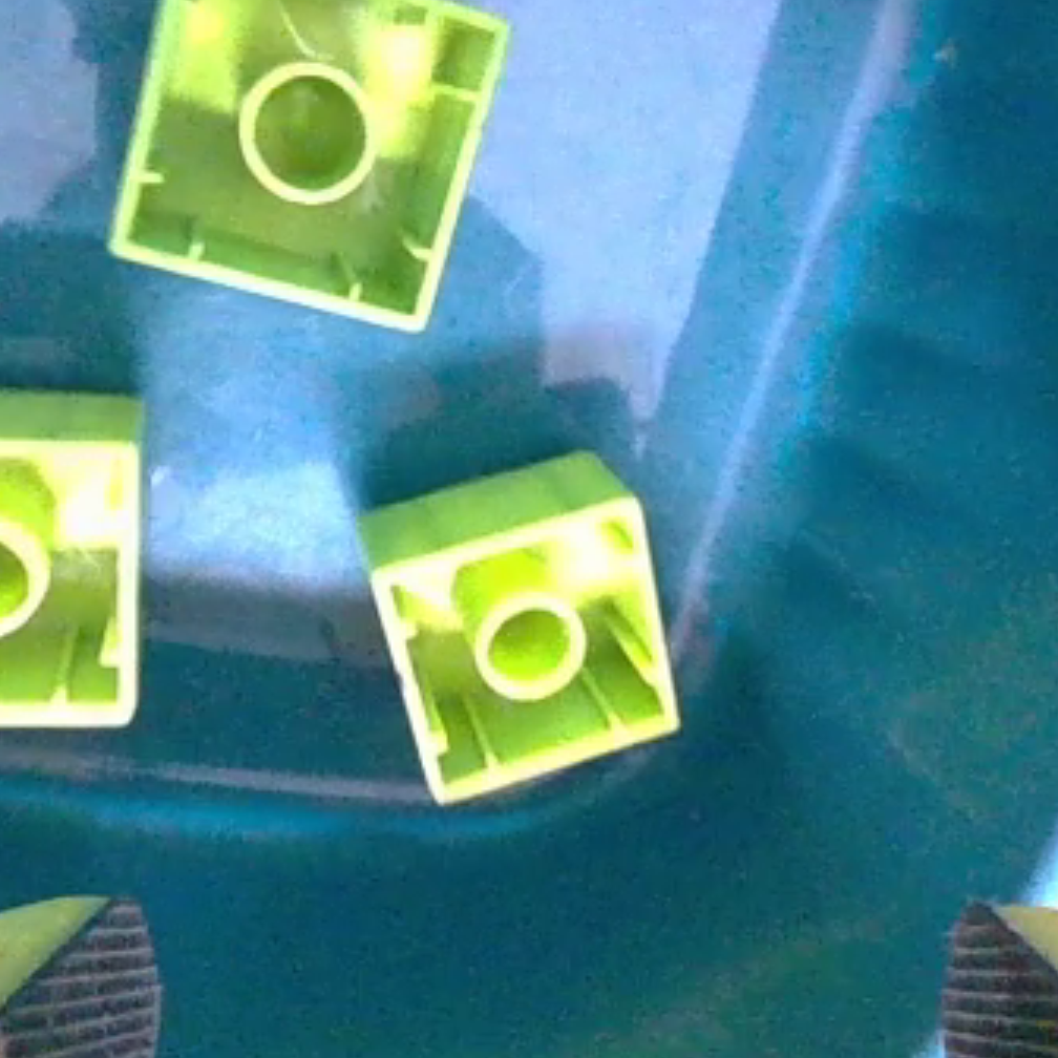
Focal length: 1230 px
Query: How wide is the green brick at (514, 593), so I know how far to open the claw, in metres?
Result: Approx. 0.031 m
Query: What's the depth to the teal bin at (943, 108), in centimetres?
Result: Approx. 14.9 cm
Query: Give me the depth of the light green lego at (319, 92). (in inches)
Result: Approx. 4.7 in
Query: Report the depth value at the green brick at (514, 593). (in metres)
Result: Approx. 0.143 m
